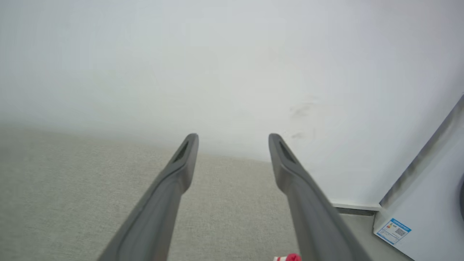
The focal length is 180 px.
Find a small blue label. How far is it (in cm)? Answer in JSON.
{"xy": [393, 230], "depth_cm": 73.4}
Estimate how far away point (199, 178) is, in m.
0.381
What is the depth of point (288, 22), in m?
0.476
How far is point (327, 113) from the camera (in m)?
0.598
